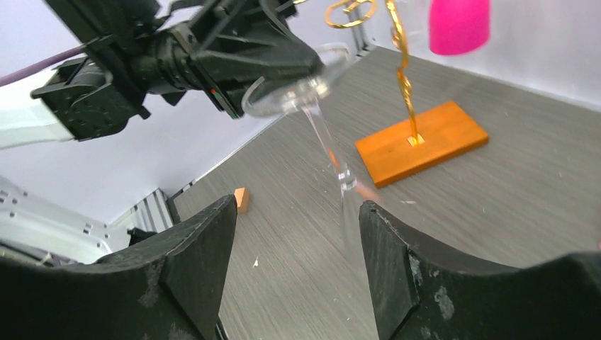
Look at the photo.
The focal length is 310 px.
Input: nearer the camera? the spot at 376,242 or the spot at 173,47
Output: the spot at 376,242
Input: How far would I have to move to get from the spot at 340,132 to the spot at 376,242 in a straight line?
Output: around 60.1cm
Input: how far is the spot at 173,47 from the spot at 174,187 in real life
Output: around 66.3cm
Input: Give an estimate of the distance between the spot at 255,106 and the spot at 156,153.
Output: around 67.9cm
Input: What's the depth of the spot at 255,106 in this frame?
Output: around 18.6cm
